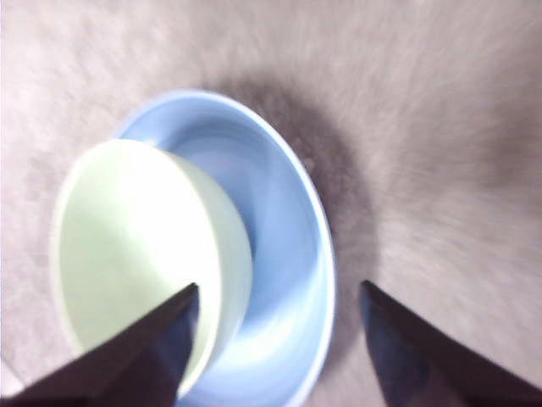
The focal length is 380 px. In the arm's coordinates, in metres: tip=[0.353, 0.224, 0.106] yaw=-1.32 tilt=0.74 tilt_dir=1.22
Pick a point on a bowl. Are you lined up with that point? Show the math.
Bowl: at (146, 226)
Where the gripper would land if lowered straight down: (374, 267)
Error right in the image ≈ -0.147 m
Error up in the image ≈ 0.014 m
Image right, in the arm's axes = (cos(yaw), sin(yaw)) = (cos(-1.32), sin(-1.32)) = (0.248, -0.969)
Image up, in the arm's axes = (-sin(yaw), cos(yaw)) = (0.969, 0.248)
Move = error right × image right + error up × image up = -0.147 × (0.248, -0.969) + 0.014 × (0.969, 0.248) = (-0.023, 0.146) m
New position = tip + move = (0.353, 0.224) + (-0.023, 0.146) = (0.330, 0.370) m
Length of the move = √((-0.023)² + 0.146²) = 0.148 m
Lined up (within 0.02 m)? 0.148 ≥ 0.02, so no
